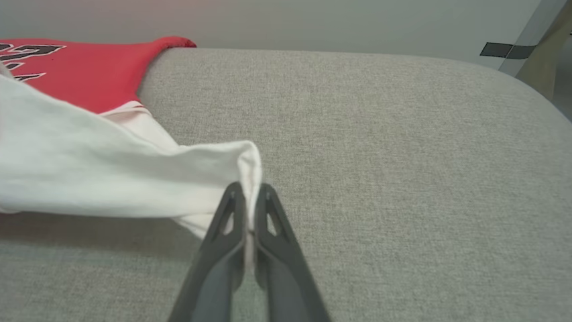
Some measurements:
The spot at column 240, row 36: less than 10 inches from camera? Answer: No.
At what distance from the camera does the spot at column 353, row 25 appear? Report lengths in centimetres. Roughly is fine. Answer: 46 centimetres from the camera.
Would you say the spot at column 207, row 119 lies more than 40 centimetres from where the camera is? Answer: No.
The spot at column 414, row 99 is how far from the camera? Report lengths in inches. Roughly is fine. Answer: Maybe 10 inches.
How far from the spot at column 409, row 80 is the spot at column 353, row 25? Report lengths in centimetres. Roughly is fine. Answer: 21 centimetres or so.
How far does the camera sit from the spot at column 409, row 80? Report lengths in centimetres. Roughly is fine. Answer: That's 28 centimetres.
